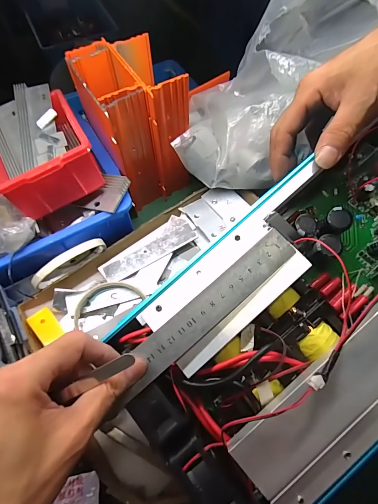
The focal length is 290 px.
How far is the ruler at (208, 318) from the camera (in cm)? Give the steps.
Opposite edges: (107, 416), (295, 251)
Real span ≈ 19.2 cm
Span in the image = √((295 − 107)² + (416 − 251)²) = 250 px
Distance = focal length × real span / span in the image = 290 × 19.2 / 250 = 22.3 cm
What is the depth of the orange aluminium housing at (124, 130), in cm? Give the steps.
Opposite edges: (102, 39), (171, 193)
Real span ≈ 21.6 cm
Span in the image = √((171 − 102)² + (193 − 39)²) = 169 px
Distance = focal length × real span / span in the image = 290 × 21.6 / 169 = 37.1 cm
